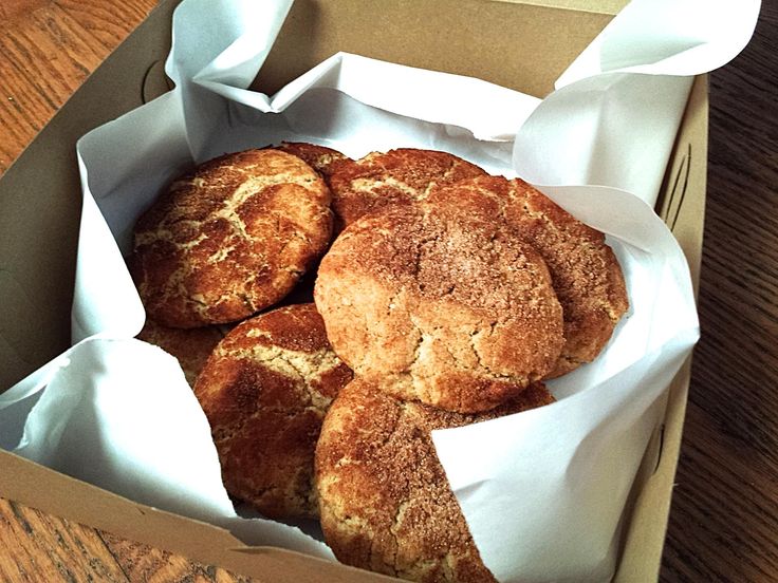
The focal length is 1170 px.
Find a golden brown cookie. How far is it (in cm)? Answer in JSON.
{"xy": [439, 307], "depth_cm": 42.1}
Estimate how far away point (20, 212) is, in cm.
44.3
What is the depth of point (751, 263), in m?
0.489
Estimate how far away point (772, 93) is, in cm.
55.6
